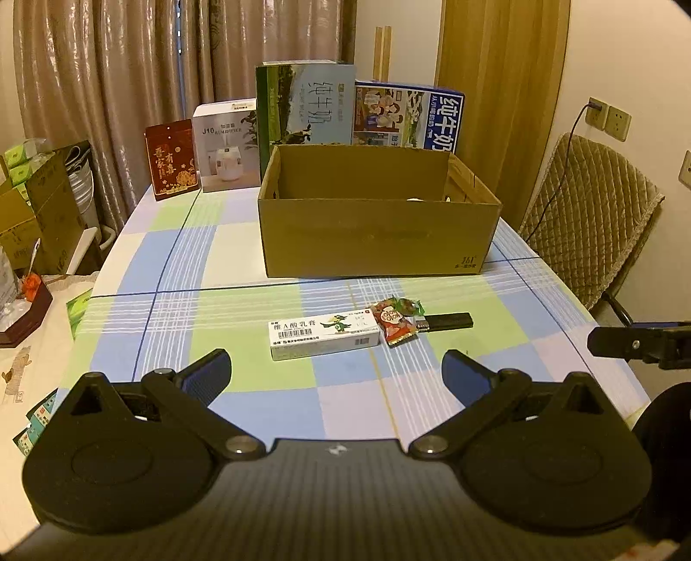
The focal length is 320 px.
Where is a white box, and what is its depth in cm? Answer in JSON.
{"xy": [296, 338], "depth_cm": 35.2}
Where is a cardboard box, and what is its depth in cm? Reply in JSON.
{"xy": [337, 213], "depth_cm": 39.9}
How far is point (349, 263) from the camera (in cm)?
45.6
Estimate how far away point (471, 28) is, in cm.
62.3
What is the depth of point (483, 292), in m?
0.462
